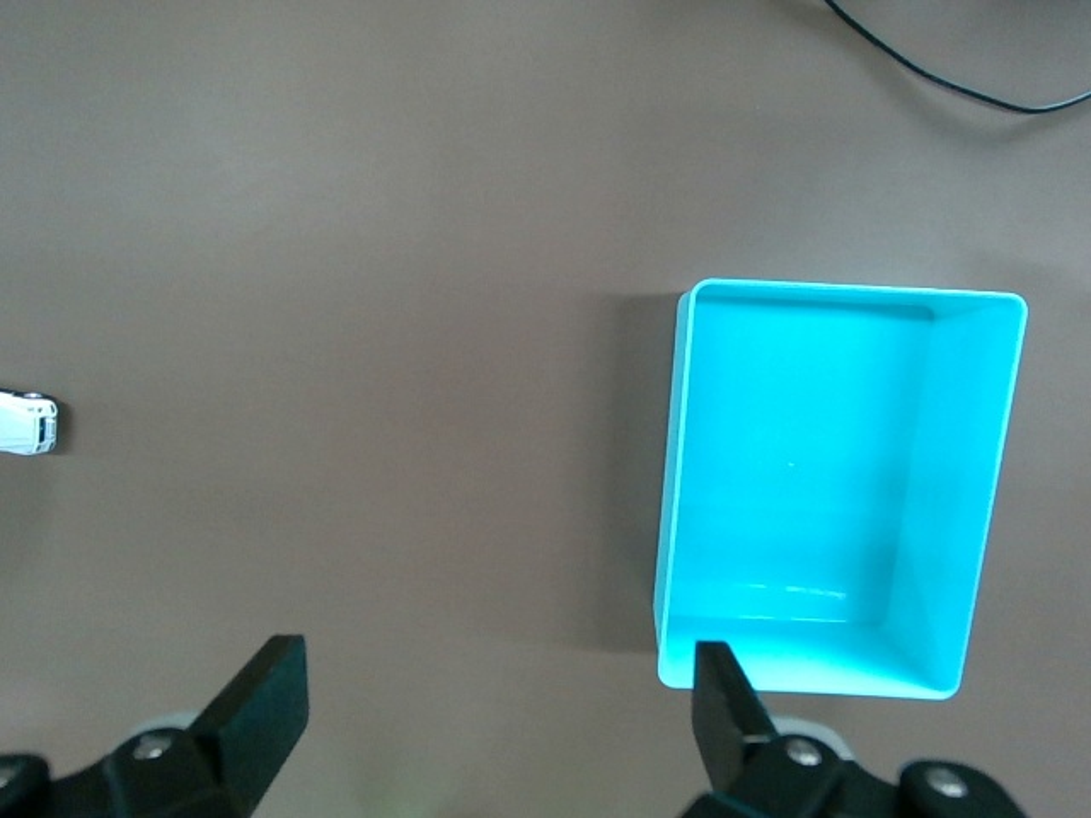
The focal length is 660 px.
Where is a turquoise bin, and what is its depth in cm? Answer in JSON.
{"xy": [839, 413], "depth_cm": 58.5}
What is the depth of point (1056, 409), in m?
0.582
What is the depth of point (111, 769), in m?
0.100
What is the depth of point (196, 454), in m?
0.603
